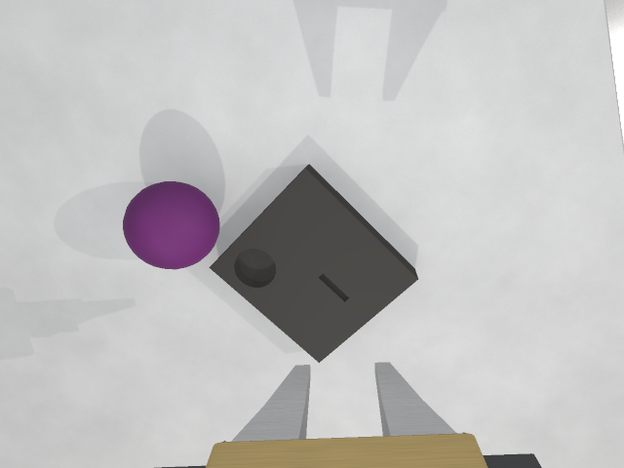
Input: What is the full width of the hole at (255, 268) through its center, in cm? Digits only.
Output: 2.9
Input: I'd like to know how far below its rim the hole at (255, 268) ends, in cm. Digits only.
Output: 1.0
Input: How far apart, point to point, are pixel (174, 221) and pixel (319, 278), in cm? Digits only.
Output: 9.9
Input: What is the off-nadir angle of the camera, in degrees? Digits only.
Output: 19
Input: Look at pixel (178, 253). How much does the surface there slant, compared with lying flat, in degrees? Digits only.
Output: 38
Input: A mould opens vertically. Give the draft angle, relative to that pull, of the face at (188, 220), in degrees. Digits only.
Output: 40
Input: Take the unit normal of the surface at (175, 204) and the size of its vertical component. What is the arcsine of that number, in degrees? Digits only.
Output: 39
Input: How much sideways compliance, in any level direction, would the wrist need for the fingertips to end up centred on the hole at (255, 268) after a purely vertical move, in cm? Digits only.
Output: 6.7
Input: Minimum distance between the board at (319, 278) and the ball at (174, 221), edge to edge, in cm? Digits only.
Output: 0.8
